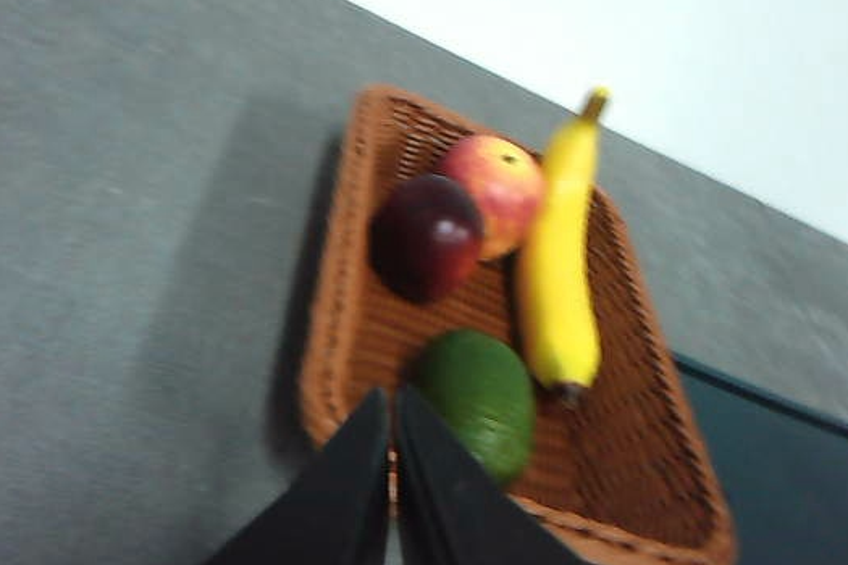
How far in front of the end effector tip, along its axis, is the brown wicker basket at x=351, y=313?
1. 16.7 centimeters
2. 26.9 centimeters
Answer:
1
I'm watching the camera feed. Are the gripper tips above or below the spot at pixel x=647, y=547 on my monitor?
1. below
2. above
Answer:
2
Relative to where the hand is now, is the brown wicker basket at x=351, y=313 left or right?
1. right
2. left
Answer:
2
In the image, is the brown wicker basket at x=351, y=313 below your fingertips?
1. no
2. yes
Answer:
1
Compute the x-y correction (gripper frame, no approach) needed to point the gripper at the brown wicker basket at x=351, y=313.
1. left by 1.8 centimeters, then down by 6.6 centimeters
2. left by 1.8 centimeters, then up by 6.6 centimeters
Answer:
1
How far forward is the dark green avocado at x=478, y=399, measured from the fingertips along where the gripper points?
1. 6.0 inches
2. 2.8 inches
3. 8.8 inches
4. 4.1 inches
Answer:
1
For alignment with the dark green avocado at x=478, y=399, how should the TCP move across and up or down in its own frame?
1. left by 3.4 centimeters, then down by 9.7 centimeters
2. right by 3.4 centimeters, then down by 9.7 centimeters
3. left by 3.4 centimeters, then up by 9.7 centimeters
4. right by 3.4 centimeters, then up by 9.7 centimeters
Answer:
2
